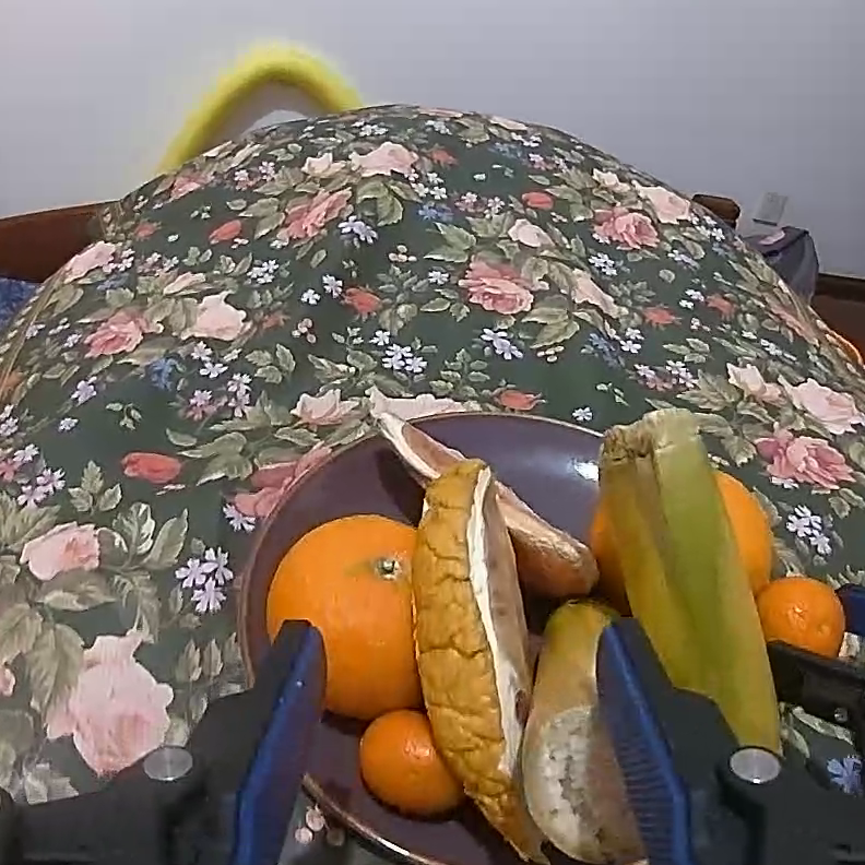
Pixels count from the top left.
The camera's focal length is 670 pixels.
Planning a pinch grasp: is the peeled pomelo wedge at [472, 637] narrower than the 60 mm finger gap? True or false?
true
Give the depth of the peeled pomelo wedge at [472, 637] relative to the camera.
159 mm
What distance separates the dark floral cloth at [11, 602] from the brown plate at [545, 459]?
219 mm
